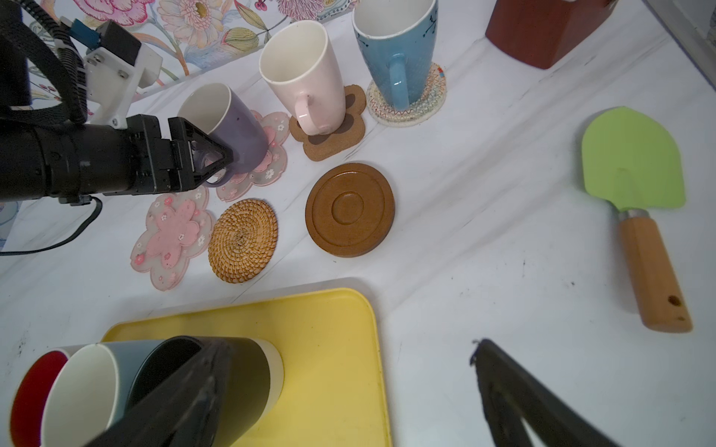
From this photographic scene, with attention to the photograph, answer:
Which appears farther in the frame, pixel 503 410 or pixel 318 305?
pixel 318 305

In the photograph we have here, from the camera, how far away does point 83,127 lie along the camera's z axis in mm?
208

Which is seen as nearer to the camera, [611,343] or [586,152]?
[611,343]

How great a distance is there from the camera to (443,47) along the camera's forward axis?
34.3cm

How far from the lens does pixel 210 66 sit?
538 mm

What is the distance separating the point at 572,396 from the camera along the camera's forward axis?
19.5cm

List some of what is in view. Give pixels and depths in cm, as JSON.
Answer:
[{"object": "purple mug", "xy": [236, 127], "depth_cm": 31.2}]

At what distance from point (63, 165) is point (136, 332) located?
0.244 meters

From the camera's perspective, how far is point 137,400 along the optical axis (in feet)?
0.645

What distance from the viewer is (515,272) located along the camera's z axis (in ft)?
0.764

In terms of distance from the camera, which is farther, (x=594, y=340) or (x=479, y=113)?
(x=479, y=113)

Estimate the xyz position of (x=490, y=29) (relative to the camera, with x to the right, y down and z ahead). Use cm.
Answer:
(17.8, -21.3, 31.4)

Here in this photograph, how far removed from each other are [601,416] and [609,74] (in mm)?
302

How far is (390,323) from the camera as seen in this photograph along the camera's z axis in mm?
251

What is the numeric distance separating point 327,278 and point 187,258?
0.214m

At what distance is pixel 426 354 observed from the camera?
23.3cm

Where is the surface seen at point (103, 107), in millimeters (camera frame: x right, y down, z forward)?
(-232, -91, 237)

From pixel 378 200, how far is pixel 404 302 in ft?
0.349
